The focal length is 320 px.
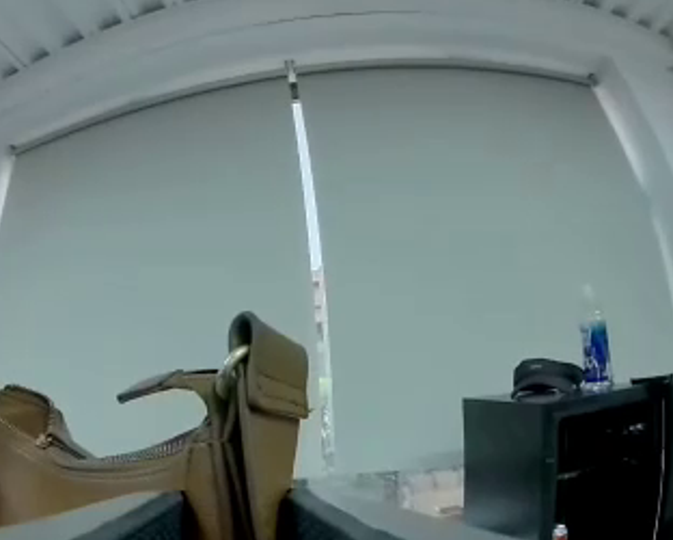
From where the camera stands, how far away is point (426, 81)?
5.395 feet

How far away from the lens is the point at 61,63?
4.117 ft

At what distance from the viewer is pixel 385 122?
1.525 meters

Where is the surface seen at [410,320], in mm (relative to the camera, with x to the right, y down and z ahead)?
(278, 182, 1227)

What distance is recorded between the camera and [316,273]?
1264 mm

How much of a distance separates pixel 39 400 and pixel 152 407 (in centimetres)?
114.2

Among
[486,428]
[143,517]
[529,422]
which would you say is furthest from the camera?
[486,428]

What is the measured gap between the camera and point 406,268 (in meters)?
1.293

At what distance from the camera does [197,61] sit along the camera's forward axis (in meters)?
1.454

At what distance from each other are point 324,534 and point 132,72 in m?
2.012

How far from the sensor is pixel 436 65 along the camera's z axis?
1.682 meters

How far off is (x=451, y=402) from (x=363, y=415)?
1.083ft

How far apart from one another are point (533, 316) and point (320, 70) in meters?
1.488

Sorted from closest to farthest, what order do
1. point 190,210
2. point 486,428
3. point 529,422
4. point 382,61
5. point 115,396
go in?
point 529,422 < point 486,428 < point 115,396 < point 190,210 < point 382,61

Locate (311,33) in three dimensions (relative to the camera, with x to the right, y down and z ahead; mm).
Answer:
(-60, -1174, 1502)

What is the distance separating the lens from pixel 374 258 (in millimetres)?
1296

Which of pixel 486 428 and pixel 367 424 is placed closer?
pixel 486 428

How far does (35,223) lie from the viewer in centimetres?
124.2

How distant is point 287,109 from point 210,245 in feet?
2.541

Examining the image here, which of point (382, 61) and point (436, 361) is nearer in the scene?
point (436, 361)

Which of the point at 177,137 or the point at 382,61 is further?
the point at 382,61

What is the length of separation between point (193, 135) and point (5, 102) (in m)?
1.250

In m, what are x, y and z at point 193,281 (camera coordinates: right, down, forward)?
(-0.565, 0.036, 1.210)
